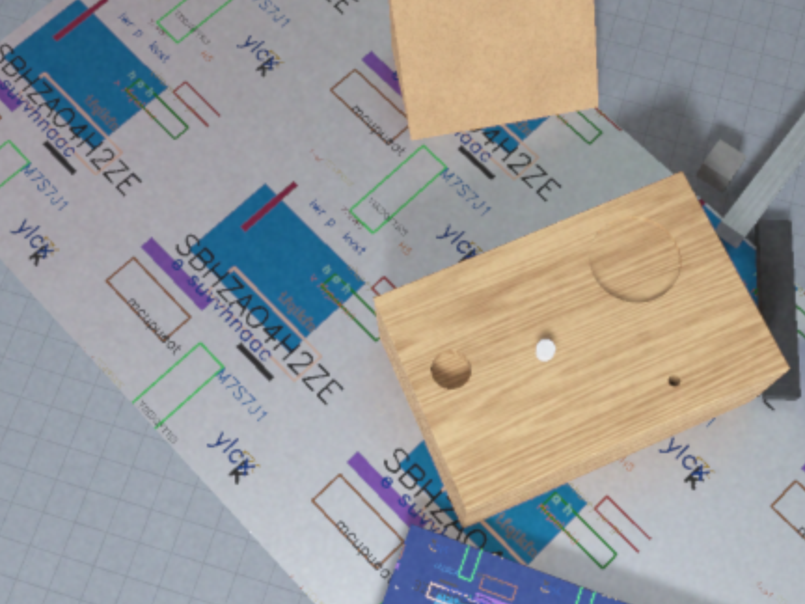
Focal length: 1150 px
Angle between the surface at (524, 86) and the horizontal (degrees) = 52
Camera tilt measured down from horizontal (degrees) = 72
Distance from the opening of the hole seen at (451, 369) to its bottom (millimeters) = 11
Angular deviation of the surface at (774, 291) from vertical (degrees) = 90
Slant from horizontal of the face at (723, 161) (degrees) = 1
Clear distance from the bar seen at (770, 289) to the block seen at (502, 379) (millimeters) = 6
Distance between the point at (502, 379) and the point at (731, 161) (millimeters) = 195
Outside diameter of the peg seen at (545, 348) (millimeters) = 9
